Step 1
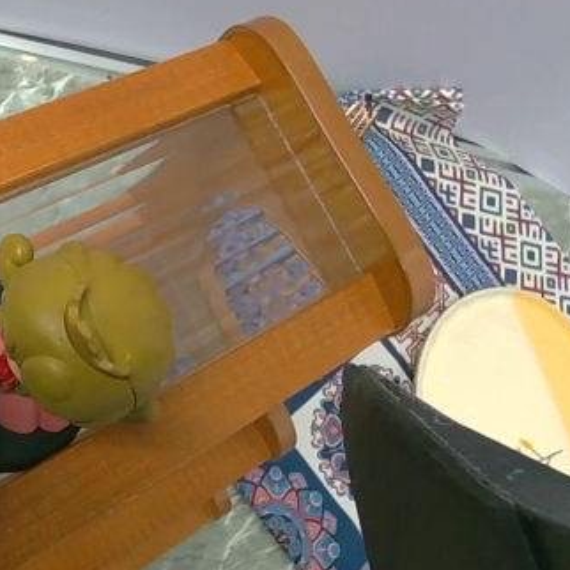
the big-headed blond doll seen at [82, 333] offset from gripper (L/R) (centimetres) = left 1.5
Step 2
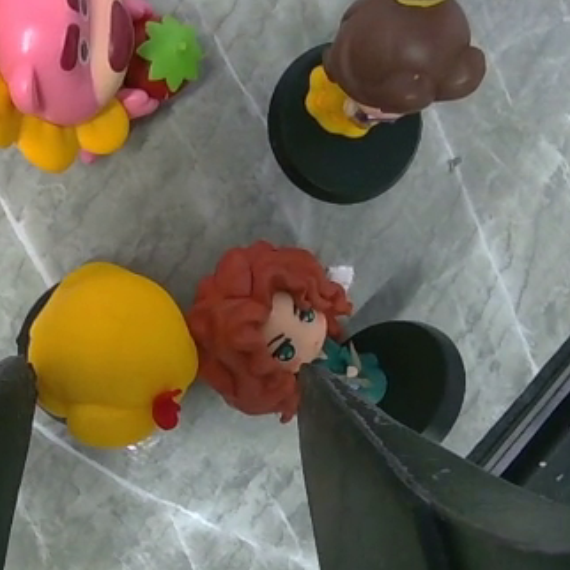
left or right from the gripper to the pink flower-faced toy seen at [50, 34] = left
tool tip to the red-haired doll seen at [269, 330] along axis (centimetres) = 2.2
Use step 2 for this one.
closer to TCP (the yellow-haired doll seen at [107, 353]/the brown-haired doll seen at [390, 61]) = yellow-haired doll
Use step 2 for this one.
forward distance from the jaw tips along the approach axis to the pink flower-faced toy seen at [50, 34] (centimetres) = 4.7
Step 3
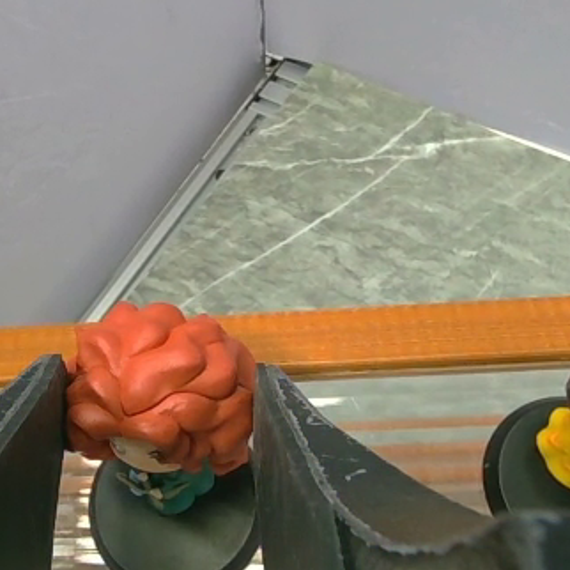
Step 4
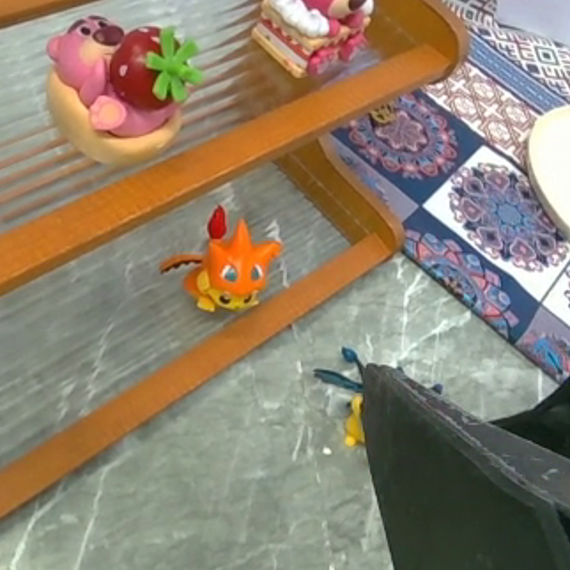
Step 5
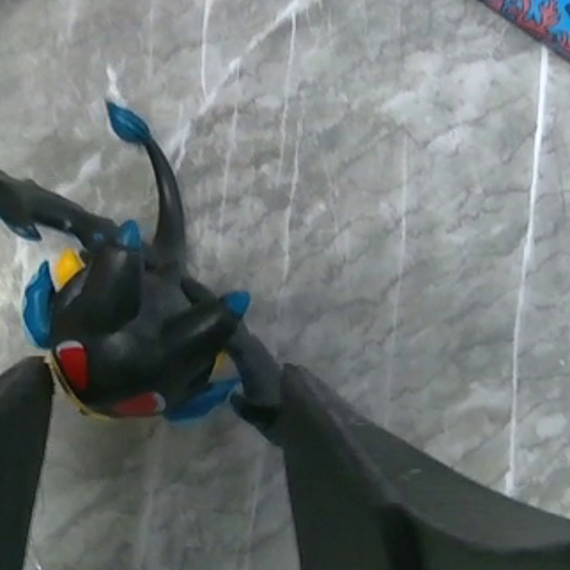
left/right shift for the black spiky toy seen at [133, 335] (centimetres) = left 0.6
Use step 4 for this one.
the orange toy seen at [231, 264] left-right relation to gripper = right
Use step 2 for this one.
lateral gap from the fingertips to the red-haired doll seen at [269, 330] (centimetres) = right 2.5
